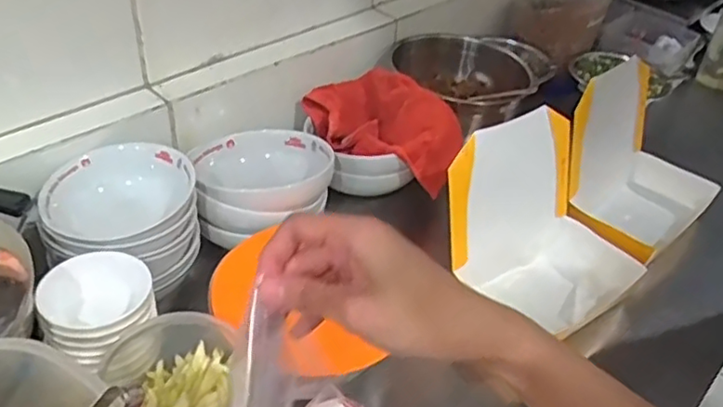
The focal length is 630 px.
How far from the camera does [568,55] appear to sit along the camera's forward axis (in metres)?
1.147

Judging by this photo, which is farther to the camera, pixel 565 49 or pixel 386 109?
pixel 565 49

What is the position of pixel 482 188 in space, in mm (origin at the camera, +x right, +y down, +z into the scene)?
(160, -20, 833)

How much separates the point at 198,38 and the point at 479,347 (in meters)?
0.631

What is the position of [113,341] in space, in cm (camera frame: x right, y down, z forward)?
(-20.7, 11.5, 52.8)

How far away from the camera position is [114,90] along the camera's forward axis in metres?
0.750

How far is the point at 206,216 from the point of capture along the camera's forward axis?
2.291ft

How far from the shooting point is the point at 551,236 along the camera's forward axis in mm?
805

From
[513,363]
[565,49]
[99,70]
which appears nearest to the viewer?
[513,363]

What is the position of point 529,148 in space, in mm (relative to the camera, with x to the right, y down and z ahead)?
(206, -68, 774)

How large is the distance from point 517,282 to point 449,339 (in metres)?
0.465

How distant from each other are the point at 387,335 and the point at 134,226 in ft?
1.460

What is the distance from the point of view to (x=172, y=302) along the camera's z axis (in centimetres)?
75.6

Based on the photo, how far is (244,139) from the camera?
2.645 feet

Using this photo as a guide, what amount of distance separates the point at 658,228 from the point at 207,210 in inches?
25.42

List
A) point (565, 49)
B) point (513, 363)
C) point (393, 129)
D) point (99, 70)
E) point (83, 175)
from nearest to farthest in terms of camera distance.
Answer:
point (513, 363), point (83, 175), point (99, 70), point (393, 129), point (565, 49)

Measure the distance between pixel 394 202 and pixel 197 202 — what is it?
0.912 ft

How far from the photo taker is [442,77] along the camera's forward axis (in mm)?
1038

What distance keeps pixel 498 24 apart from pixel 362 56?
0.440m

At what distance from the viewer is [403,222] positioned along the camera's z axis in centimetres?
86.0

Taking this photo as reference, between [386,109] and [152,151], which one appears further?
[386,109]

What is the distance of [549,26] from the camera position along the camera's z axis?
1.152 meters

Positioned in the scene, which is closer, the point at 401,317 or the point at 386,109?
the point at 401,317
